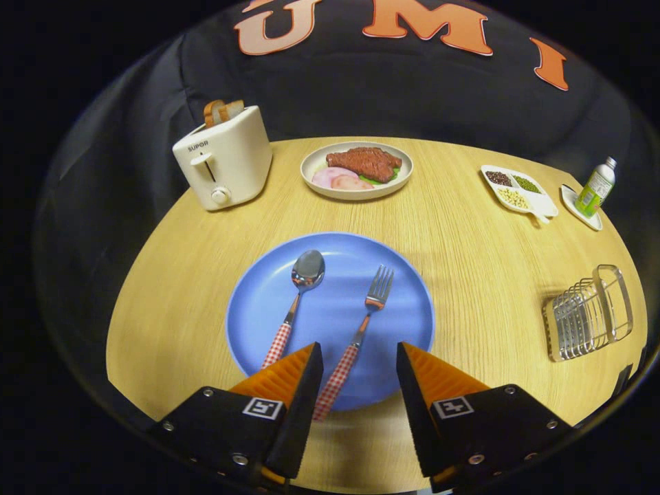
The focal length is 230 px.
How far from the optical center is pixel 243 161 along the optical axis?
0.31 metres

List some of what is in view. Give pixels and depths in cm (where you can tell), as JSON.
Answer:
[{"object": "fork", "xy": [358, 334], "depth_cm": 19.5}, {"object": "white toaster", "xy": [225, 161], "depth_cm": 28.9}, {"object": "saucer", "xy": [571, 201]}, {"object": "spoon", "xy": [296, 303], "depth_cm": 22.4}, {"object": "blue plate", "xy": [395, 303], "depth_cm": 21.3}, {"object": "wire cutlery holder", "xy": [588, 312]}]

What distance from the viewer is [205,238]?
12.93 inches

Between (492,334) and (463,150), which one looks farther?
(463,150)

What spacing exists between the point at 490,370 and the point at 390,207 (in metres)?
0.28

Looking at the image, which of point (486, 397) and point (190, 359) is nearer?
point (486, 397)

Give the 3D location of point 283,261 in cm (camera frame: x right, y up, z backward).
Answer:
(-5.4, -1.8, -25.7)

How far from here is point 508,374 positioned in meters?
0.14

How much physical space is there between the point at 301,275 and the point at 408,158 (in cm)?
30.9

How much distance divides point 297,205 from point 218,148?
6.58 inches

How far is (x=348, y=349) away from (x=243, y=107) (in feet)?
1.55

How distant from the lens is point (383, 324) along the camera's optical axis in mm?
202

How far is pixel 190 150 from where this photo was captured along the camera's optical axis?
0.26 meters

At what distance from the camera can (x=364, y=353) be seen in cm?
18.6

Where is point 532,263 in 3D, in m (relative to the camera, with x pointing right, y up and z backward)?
(0.274, -0.022, -0.215)

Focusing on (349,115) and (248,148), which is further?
(349,115)

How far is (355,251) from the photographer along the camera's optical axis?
0.26 metres

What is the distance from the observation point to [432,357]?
0.357ft
